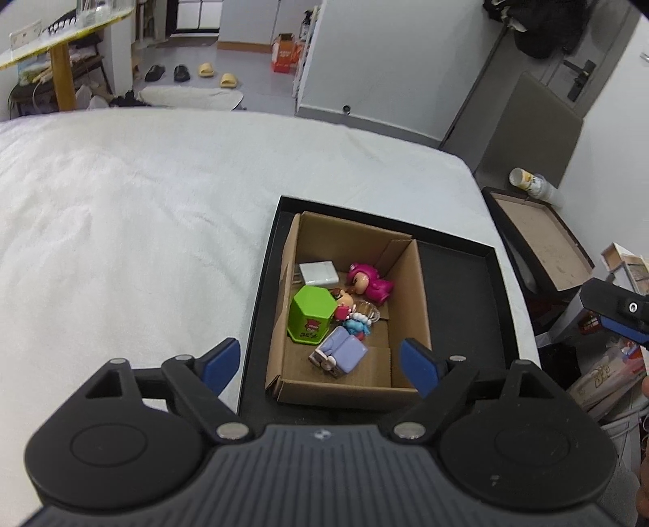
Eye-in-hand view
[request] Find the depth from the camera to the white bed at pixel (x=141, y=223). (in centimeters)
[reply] 41.1 centimeters.
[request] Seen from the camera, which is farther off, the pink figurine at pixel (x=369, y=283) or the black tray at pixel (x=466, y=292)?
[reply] The black tray.
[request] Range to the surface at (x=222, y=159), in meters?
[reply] 0.534 meters.
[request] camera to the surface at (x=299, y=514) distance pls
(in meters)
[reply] 0.037 meters.
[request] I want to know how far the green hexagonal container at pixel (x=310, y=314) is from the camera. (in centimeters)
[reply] 32.0 centimeters.
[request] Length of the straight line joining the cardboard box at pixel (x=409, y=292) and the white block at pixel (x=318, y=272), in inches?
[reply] 4.7 inches.
